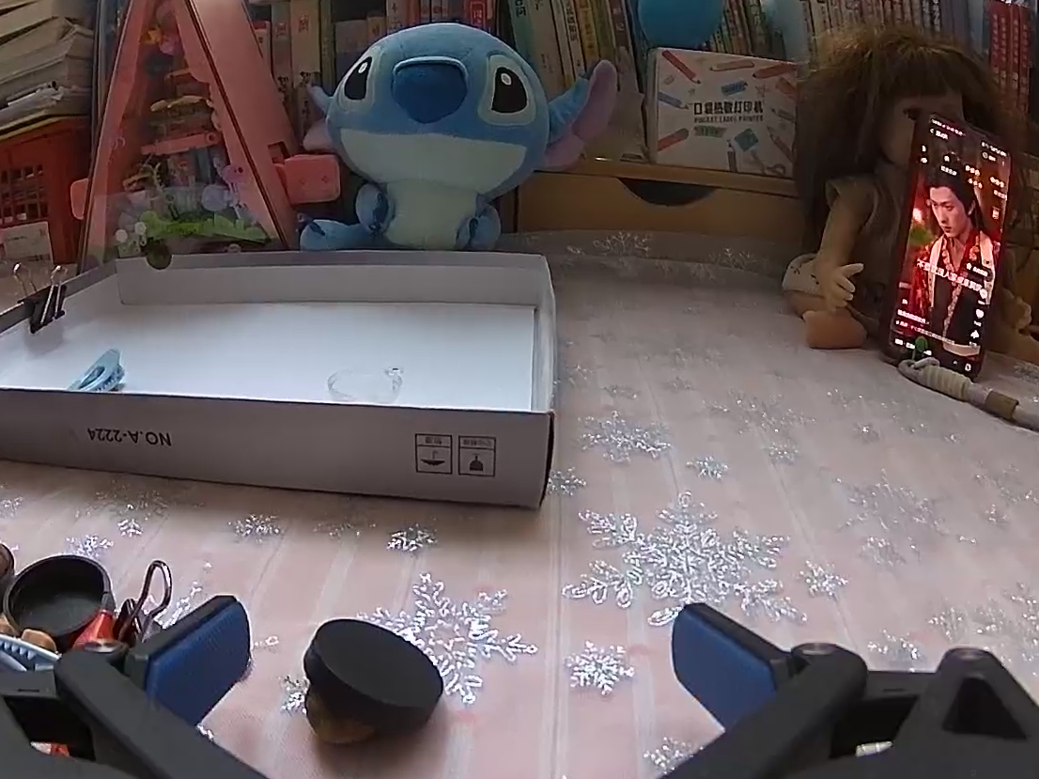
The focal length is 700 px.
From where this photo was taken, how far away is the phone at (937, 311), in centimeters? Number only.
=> 36.2
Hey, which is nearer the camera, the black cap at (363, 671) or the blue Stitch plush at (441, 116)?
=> black cap
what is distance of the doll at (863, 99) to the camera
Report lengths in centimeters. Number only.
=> 37.1
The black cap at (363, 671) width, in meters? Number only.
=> 0.032
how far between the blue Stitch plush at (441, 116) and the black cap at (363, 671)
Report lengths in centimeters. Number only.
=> 35.1
